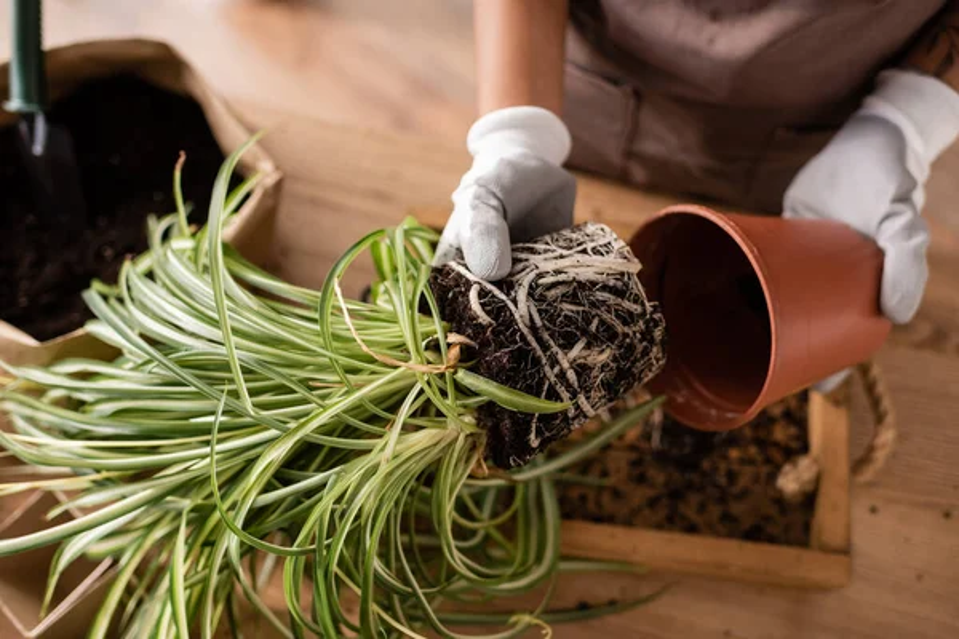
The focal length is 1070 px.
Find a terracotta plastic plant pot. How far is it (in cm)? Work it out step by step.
Position in the image: (755, 309)
Edges: (668, 321), (876, 289)
Size in pixels = √((876 - 668)² + (321 - 289)²) = 210 px
Physical size ≈ 13.7 cm
Depth = focal length · physical size / size in pixels = 1070 · 13.7 / 210 = 69.8 cm
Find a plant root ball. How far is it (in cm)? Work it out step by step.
Position in the image: (555, 334)
Edges: (488, 456), (619, 238)
Size in pixels = √((619 - 488)² + (456 - 238)²) = 254 px
Physical size ≈ 14.4 cm
Depth = focal length · physical size / size in pixels = 1070 · 14.4 / 254 = 60.7 cm
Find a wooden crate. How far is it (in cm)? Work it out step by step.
Position in the image: (739, 551)
Edges: (566, 555), (847, 497)
Size in pixels = √((847 - 566)² + (555 - 497)²) = 287 px
Physical size ≈ 20.6 cm
Depth = focal length · physical size / size in pixels = 1070 · 20.6 / 287 = 76.8 cm
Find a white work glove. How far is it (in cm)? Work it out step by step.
Position in the image: (509, 189)
Edges: (470, 270), (547, 111)
Size in pixels = √((547 - 470)² + (270 - 111)²) = 177 px
Physical size ≈ 11.2 cm
Depth = focal length · physical size / size in pixels = 1070 · 11.2 / 177 = 67.7 cm
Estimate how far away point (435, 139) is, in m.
0.99
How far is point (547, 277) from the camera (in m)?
0.61
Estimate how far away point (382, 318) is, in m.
0.65
